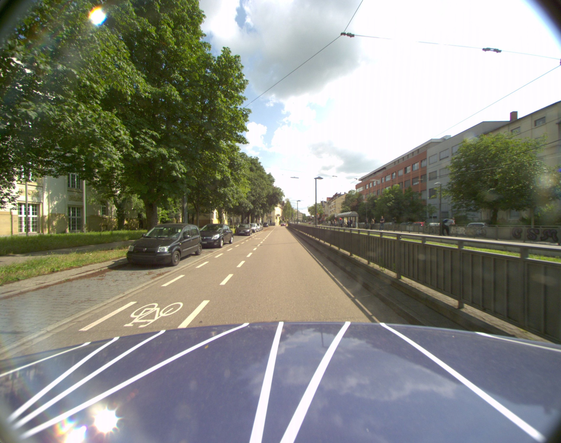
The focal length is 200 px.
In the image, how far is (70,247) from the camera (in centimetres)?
1110

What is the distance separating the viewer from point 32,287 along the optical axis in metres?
4.99

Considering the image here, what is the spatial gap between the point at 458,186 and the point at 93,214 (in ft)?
160

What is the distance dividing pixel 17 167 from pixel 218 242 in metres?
8.15

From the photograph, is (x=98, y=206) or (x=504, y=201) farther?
(x=98, y=206)

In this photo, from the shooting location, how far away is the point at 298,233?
23.9m

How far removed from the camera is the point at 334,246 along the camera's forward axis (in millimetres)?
9084

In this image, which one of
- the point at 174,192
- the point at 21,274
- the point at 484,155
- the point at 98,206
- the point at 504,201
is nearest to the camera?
the point at 21,274

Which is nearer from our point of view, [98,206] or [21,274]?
[21,274]

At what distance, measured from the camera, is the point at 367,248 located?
18.2 feet

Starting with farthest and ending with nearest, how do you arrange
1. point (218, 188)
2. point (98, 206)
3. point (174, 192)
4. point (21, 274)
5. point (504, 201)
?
point (98, 206)
point (504, 201)
point (218, 188)
point (174, 192)
point (21, 274)

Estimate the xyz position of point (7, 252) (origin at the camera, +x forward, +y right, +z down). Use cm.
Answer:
(860, -1198, 125)

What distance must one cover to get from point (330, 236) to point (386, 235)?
1467 cm

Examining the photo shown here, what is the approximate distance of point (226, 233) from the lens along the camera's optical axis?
504 inches

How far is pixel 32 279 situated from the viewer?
539cm

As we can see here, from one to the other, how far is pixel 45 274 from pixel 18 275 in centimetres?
57

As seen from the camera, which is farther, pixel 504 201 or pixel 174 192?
pixel 504 201

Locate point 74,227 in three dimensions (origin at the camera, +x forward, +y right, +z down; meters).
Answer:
(24.11, -25.34, 0.48)

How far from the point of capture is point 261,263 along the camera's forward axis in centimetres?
800

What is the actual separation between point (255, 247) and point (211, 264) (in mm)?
5142

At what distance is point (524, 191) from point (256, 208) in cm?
3353

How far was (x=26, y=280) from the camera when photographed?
5.35 metres

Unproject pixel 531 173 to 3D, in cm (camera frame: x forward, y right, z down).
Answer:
(1809, 2293, -459)
